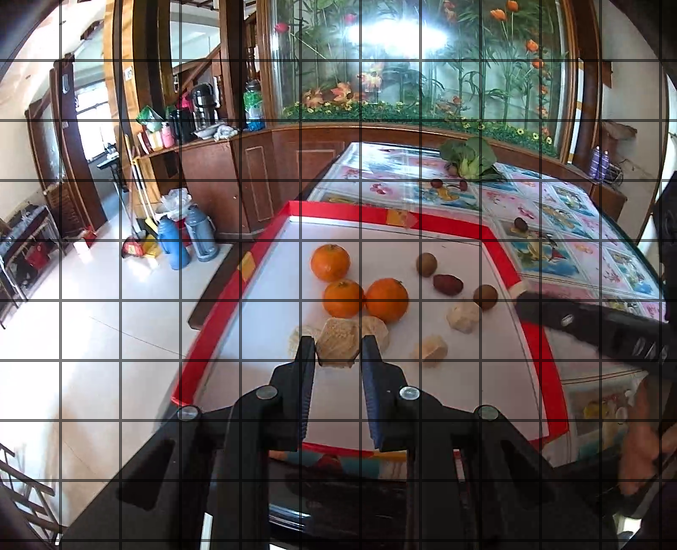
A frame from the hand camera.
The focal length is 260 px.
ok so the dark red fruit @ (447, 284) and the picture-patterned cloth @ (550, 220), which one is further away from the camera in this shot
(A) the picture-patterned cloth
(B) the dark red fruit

(A)

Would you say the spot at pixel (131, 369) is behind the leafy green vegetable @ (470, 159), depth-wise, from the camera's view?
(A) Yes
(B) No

(A)

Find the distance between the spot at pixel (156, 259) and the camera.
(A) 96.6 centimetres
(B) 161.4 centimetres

(B)

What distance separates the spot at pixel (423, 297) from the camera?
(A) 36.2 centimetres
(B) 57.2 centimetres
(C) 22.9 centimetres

(C)

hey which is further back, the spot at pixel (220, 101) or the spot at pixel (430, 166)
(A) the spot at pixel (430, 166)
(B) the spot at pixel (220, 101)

(B)

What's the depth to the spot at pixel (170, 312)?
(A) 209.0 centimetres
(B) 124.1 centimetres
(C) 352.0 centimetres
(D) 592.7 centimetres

(B)

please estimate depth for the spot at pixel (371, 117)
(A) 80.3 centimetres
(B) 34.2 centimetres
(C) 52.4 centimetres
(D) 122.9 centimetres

(D)

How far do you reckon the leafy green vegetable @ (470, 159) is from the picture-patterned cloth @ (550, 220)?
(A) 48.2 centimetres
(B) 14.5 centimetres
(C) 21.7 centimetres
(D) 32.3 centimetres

(C)

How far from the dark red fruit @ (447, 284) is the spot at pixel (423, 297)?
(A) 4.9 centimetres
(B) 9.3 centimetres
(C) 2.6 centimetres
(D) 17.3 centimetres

(C)

